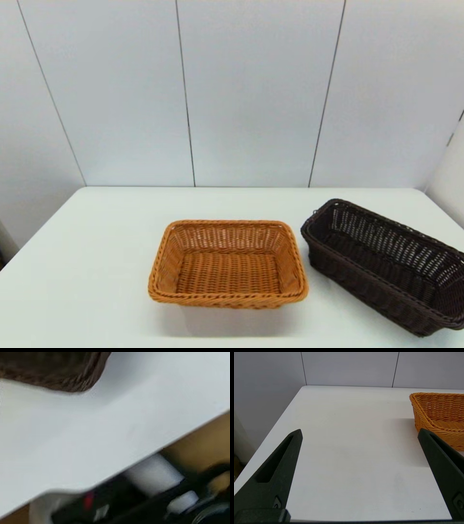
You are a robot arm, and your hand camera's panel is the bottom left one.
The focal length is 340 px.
From the lens, the surface at (29, 417) is about 15.7 inches away.
The surface at (137, 405) is at a depth of 16.0 inches.
The segment joining the surface at (58, 448) and the surface at (7, 416) has a length of 2.9 inches.
The z-distance from the camera to the surface at (116, 413) is 15.9 inches.
The surface at (165, 395) sits 16.1 inches from the camera.
